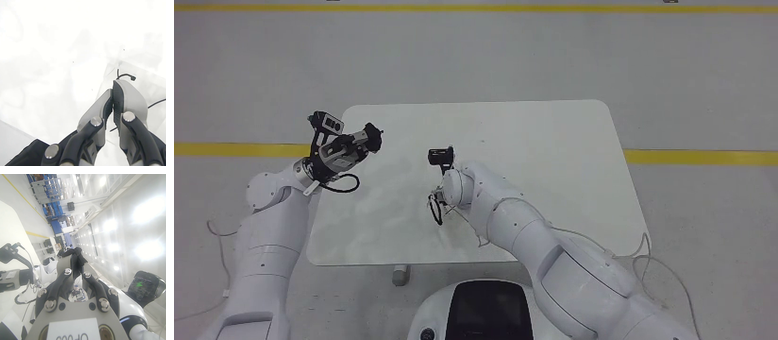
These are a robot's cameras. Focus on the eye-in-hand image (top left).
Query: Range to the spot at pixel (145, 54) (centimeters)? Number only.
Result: 13.0
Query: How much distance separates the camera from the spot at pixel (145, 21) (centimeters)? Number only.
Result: 12.2
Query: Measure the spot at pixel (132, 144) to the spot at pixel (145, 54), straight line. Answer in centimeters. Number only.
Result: 10.3
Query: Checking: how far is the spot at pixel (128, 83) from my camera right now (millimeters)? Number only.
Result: 102
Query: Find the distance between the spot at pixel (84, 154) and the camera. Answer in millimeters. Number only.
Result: 70
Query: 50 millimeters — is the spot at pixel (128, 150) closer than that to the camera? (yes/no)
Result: no
